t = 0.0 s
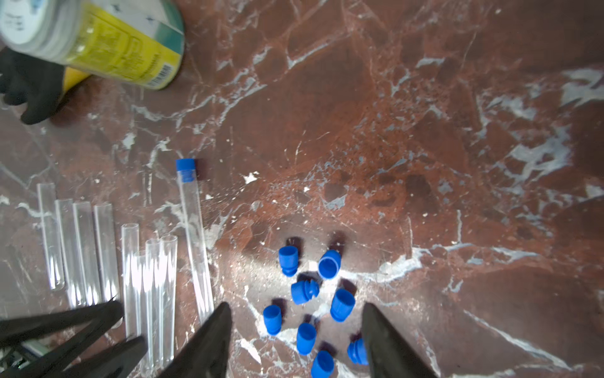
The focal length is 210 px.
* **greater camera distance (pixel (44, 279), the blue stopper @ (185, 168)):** pixel (44, 279)
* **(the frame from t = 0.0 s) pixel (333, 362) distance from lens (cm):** 17.9
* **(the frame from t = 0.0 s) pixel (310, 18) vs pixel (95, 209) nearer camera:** pixel (310, 18)
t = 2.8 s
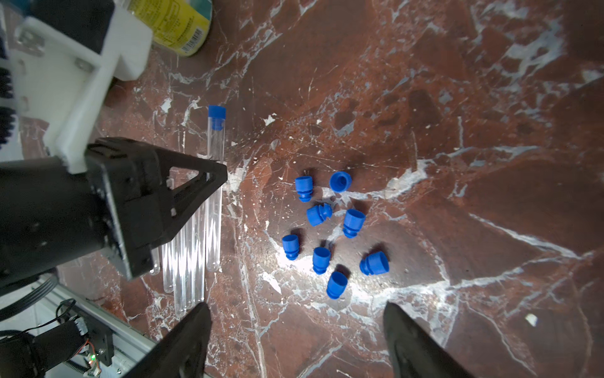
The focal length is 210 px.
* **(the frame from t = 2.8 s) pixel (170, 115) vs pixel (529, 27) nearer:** pixel (529, 27)
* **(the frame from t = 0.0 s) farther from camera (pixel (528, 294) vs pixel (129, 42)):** pixel (129, 42)
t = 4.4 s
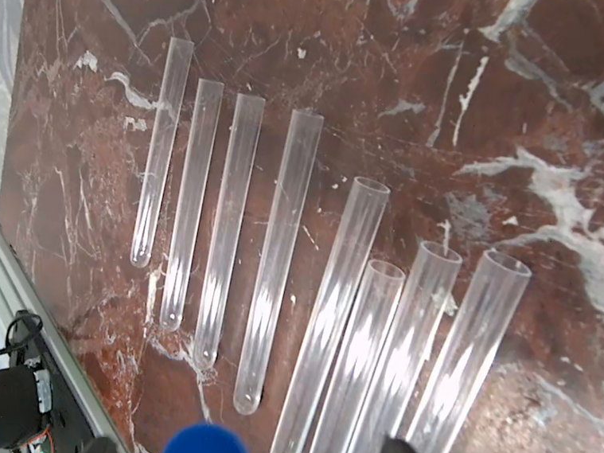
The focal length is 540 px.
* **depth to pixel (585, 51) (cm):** 17.5
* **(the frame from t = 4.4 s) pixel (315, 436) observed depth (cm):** 26.6
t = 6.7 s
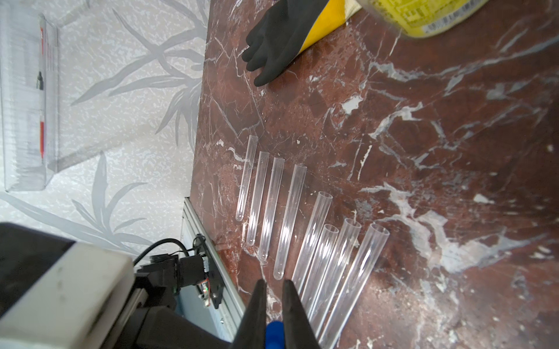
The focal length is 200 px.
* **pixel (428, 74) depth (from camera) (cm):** 14.4
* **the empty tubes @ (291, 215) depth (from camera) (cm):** 25.9
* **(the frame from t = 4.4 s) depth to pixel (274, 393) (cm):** 28.5
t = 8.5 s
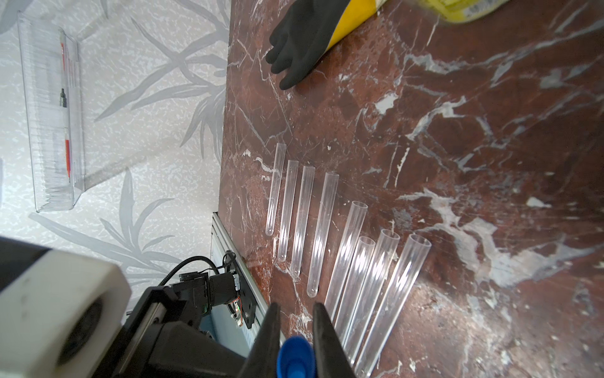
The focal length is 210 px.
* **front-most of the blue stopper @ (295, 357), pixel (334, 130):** blue stopper @ (295, 357)
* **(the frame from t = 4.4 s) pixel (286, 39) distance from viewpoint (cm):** 26.8
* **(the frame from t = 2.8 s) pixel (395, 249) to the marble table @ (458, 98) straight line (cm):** 11.1
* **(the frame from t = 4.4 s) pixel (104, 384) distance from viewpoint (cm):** 43.1
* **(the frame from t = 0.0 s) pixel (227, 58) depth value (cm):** 18.0
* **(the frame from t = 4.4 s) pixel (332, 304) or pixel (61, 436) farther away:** pixel (61, 436)
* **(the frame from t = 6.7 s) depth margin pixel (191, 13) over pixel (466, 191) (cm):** 45.8
